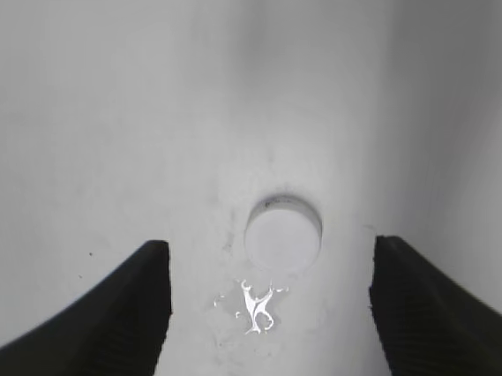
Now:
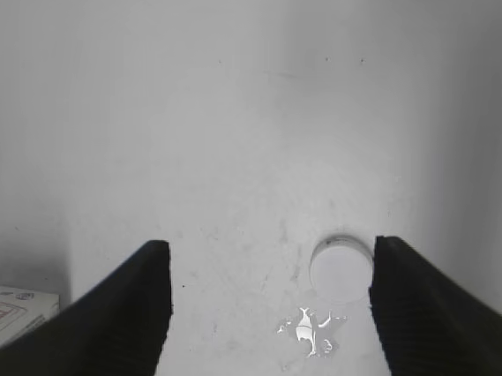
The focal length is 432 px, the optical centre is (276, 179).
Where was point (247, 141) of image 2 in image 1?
[162, 77]
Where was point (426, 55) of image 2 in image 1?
out of view
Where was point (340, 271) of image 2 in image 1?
[281, 238]
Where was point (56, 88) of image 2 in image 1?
out of view
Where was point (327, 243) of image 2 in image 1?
[266, 205]
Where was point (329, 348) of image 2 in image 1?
[270, 323]
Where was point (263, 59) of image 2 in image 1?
out of view
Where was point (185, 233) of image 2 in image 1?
[91, 195]
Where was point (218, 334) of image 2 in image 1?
hidden
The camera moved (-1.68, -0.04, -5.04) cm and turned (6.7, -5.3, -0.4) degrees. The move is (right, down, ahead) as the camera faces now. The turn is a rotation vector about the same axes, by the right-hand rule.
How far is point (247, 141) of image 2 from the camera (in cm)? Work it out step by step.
Match in image 1: (162, 77)
Lens distortion: small
Without the rotation = (162, 77) rotated by (-6.7, 5.3, 0.4) degrees = (206, 130)
Disparity in x = 206 − 247 = -41 px
Pixels from centre = 206 − 276 = -70 px
Depth = (focal length × move right − pixels from centre × move ahead) / disparity = (432 × (-1.68) − (-70) × (-5.04)) / (-41) = (-725.76 − 352.8) / (-41) = -1078.56 / (-41) = 26.3 cm
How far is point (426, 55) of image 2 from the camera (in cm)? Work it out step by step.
Match in image 1: out of view, so can't triangulate
Estimated depth ≈ 23.3 cm
